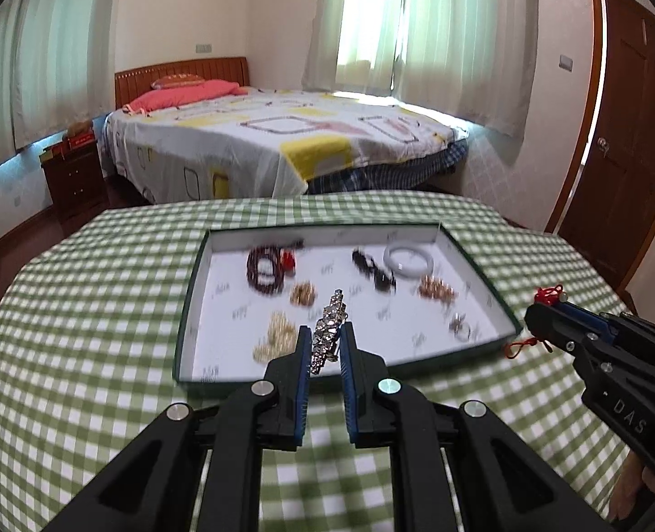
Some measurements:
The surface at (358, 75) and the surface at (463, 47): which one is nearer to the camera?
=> surface at (463, 47)
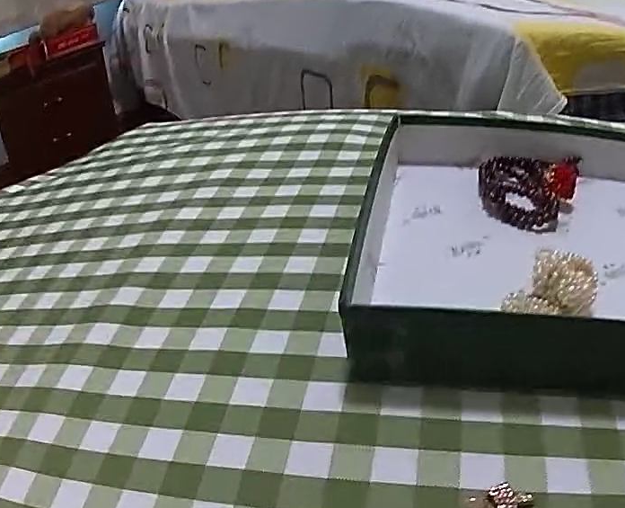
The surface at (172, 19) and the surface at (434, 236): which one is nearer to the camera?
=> surface at (434, 236)
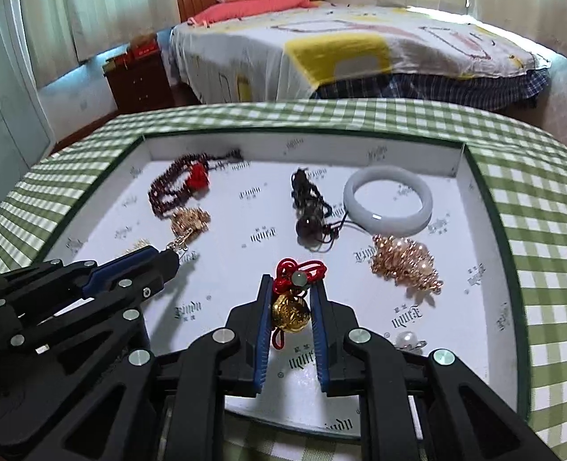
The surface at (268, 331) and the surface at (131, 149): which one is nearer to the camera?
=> surface at (268, 331)
